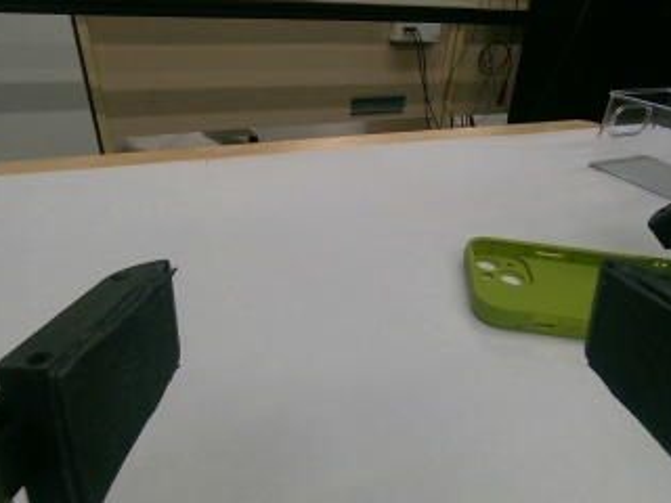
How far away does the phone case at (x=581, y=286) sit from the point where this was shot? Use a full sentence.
Looking through the camera, the phone case at (x=581, y=286) is about 10.7 in away.
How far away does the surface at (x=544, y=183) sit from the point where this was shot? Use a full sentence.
Looking through the camera, the surface at (x=544, y=183) is about 16.5 in away.
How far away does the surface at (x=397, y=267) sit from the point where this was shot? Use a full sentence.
Looking through the camera, the surface at (x=397, y=267) is about 11.0 in away.
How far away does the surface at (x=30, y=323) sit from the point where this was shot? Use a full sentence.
Looking through the camera, the surface at (x=30, y=323) is about 8.5 in away.
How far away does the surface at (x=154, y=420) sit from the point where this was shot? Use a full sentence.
Looking through the camera, the surface at (x=154, y=420) is about 6.9 in away.
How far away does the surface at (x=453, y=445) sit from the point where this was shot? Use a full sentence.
Looking through the camera, the surface at (x=453, y=445) is about 6.8 in away.
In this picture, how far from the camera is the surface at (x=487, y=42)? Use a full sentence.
The camera's distance to the surface at (x=487, y=42) comes out to 64.2 in.
